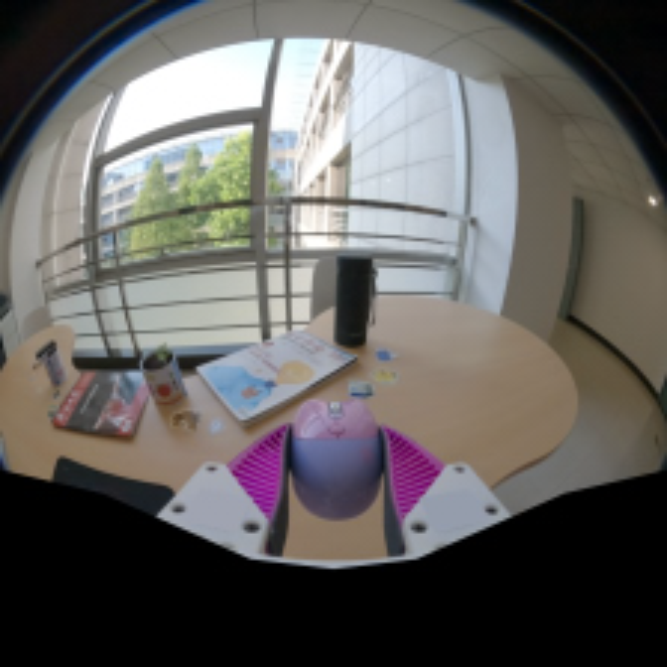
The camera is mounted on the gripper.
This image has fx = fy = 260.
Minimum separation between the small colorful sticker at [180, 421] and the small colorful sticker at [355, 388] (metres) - 0.272 m
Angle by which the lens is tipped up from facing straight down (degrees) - 64°
